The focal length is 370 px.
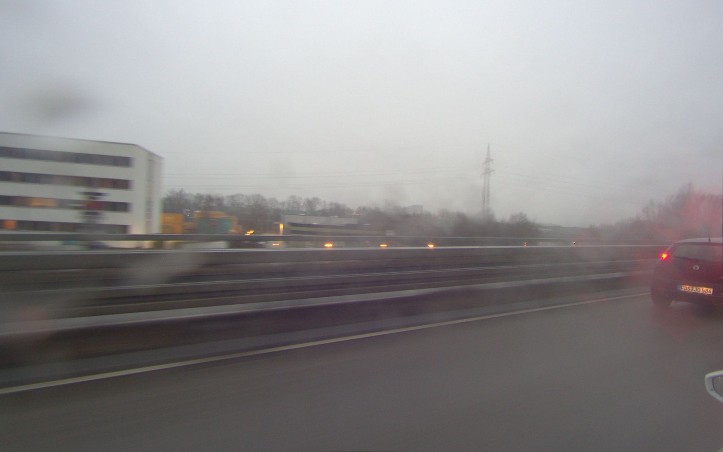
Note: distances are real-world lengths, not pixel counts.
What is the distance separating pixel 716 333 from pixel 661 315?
2.42ft

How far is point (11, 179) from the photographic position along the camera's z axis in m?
53.0

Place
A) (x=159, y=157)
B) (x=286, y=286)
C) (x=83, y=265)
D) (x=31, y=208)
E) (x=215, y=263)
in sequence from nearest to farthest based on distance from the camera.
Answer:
(x=83, y=265), (x=215, y=263), (x=286, y=286), (x=31, y=208), (x=159, y=157)

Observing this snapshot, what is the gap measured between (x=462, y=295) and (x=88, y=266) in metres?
6.15

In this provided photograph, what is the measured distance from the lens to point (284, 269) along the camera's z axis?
645 cm

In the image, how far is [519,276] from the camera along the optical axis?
8.43m

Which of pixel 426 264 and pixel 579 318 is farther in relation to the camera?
pixel 426 264

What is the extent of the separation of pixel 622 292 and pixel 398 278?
164 inches

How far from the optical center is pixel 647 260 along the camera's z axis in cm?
664

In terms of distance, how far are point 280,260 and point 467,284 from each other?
16.2ft

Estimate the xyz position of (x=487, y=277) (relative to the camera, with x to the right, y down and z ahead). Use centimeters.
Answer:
(265, 100, 796)

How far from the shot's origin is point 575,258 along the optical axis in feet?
34.7

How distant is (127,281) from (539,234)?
21130 millimetres

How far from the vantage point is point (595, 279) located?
10374mm

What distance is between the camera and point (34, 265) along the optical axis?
14.2ft

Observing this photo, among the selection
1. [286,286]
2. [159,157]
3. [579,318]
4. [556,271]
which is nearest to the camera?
[286,286]

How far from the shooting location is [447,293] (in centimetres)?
789

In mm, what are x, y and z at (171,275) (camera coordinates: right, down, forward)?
(-2866, 664, 5522)

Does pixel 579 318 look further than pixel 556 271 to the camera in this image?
No

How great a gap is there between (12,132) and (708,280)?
2917 inches

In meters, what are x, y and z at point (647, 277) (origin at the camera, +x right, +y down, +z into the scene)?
(5.03, 0.82, 6.59)

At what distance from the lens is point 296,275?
6.15 m

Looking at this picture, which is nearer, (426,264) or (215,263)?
(215,263)
